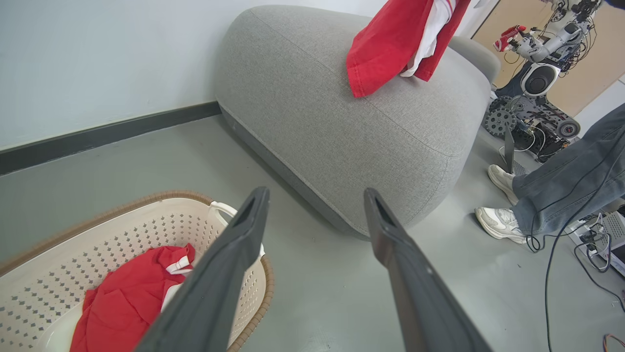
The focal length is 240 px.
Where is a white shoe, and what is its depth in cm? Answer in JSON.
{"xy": [498, 219], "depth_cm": 82.3}
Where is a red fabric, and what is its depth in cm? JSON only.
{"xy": [122, 304], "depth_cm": 31.5}
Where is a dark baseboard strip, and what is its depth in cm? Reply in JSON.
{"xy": [105, 132], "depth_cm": 48.0}
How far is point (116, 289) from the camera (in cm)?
32.1
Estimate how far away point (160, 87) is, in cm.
51.7
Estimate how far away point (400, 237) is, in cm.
8.9
